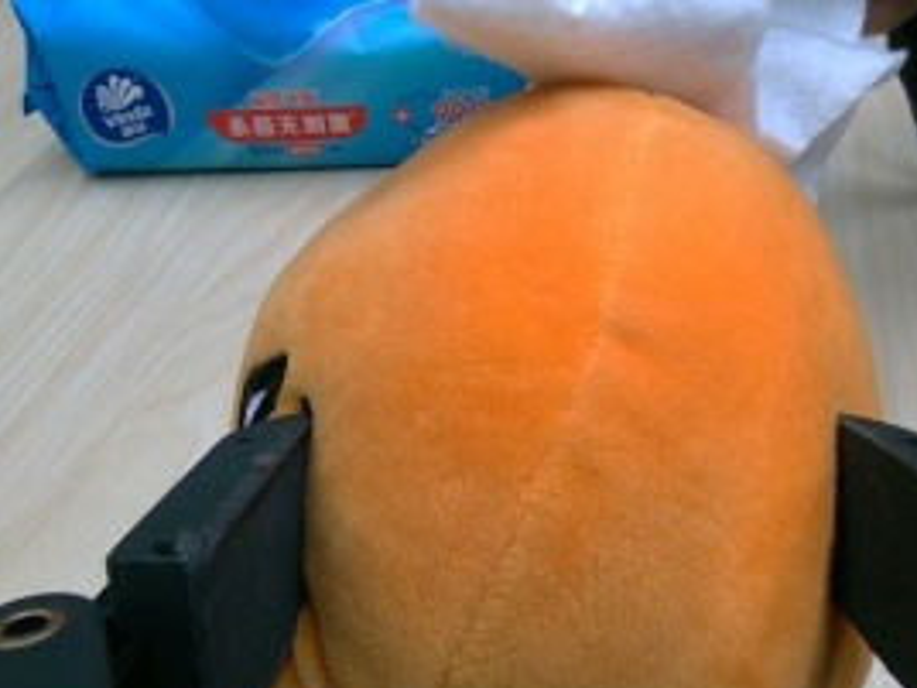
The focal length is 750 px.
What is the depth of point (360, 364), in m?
0.09
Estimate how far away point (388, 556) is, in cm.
7.8
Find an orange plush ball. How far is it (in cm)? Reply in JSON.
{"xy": [566, 333], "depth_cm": 7.8}
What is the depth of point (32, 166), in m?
0.32
